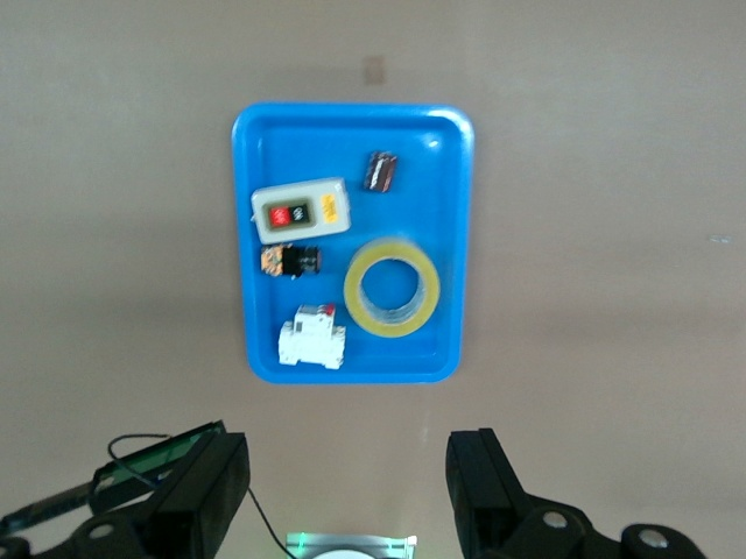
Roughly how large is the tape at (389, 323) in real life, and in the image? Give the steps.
Actual size ≈ 11.6 cm
Edges: (376, 335), (407, 241)
Size in the image = √((407 - 376)² + (335 - 241)²) = 99 px
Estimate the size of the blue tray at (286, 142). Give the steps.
Actual size ≈ 32.8 cm
Edges: (353, 104), (353, 382)
Size in the image = 382 - 104 = 278 px
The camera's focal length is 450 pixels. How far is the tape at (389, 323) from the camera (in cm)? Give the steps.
Distance from the camera = focal length · actual size / size in the image = 450 · 11.6 / 99 = 52.7 cm
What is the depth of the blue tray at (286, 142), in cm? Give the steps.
Distance from the camera = focal length · actual size / size in the image = 450 · 32.8 / 278 = 53.1 cm
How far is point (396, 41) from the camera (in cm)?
49.2
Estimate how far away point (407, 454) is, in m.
0.637
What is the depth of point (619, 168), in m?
0.538
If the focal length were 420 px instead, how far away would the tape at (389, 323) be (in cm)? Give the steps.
Distance from the camera = focal length · actual size / size in the image = 420 · 11.6 / 99 = 49.2 cm
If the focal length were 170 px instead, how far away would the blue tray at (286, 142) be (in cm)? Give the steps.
Distance from the camera = focal length · actual size / size in the image = 170 · 32.8 / 278 = 20.1 cm
